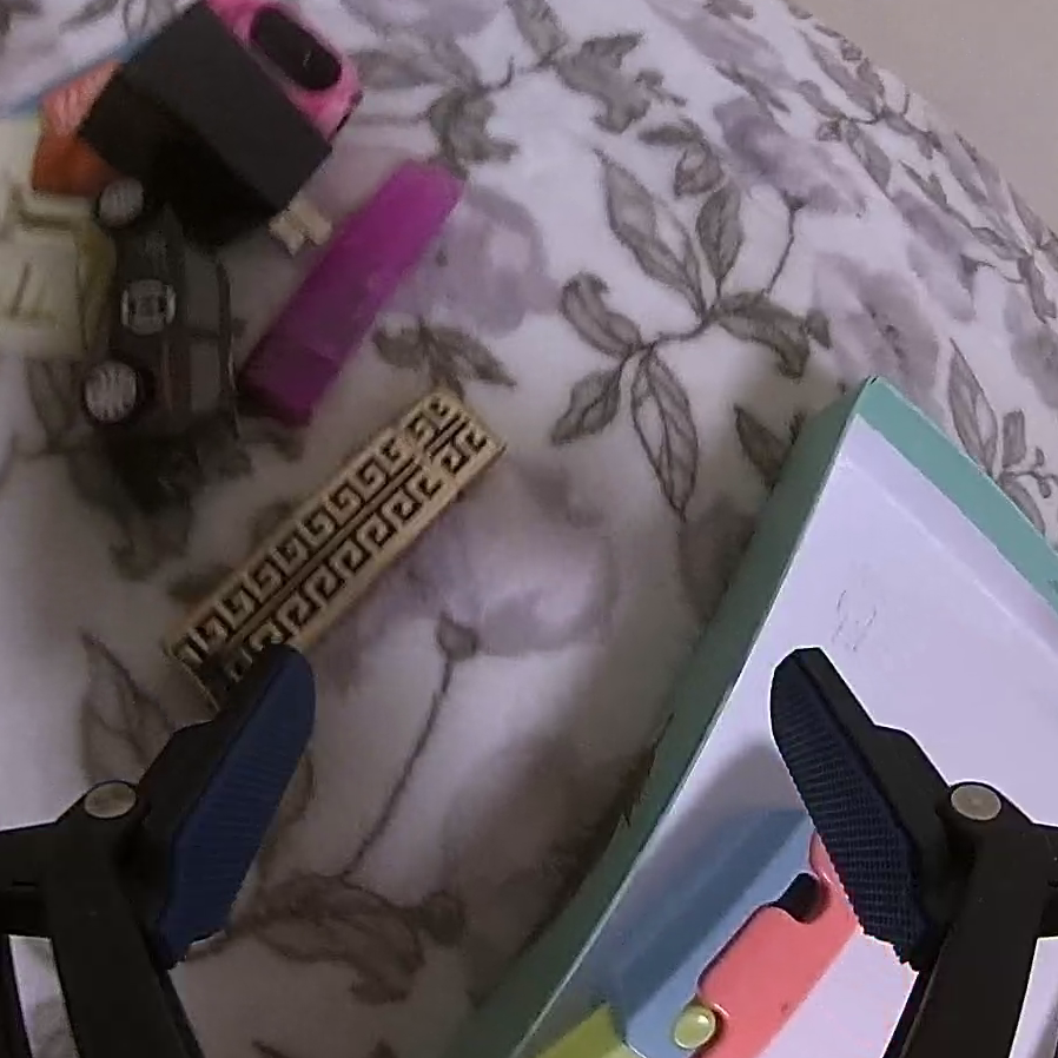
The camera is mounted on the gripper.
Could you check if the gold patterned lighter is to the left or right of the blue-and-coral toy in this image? left
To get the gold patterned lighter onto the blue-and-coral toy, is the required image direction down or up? down
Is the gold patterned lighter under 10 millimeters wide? no
